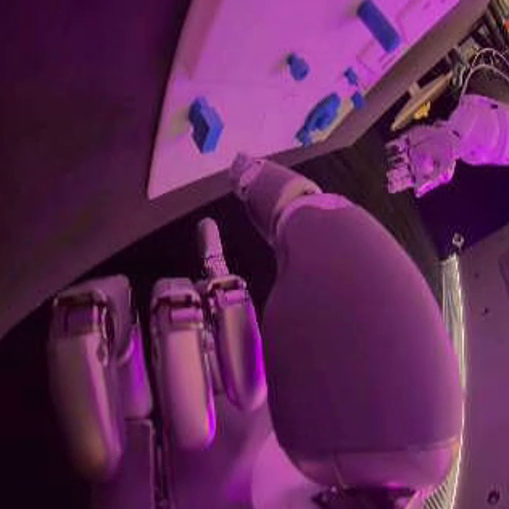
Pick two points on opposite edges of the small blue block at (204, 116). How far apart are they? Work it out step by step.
True size ≈ 3.3 cm
Endpoints: (201, 97), (212, 150)
Apparent size = √((212 − 201)² + (150 − 97)²) = 54 px
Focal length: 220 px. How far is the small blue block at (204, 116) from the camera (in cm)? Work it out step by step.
Depth = focal length × true size ÷ apparent size = 220 × 3.3 ÷ 54 = 13.4 cm
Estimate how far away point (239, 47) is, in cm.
10.0
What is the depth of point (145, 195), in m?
0.187
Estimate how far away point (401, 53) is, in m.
0.265
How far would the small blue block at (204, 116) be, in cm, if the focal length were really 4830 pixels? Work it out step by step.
Depth = focal length × true size ÷ apparent size = 4830 × 3.3 ÷ 54 = 295.2 cm
